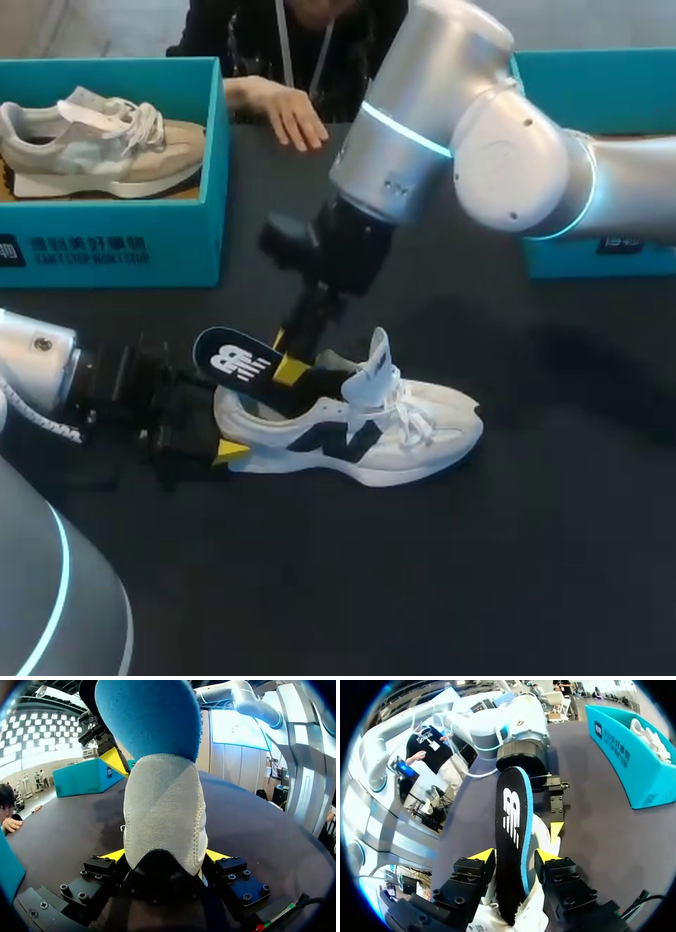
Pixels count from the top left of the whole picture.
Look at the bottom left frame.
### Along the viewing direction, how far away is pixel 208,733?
Somewhere near 180.3 cm.

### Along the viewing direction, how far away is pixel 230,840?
Somewhere near 17.0 cm.

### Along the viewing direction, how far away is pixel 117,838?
Somewhere near 18.1 cm.

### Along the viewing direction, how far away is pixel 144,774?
Somewhere near 7.0 cm.

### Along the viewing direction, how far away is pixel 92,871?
Somewhere near 6.0 cm.

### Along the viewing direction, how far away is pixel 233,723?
Somewhere near 135.7 cm.

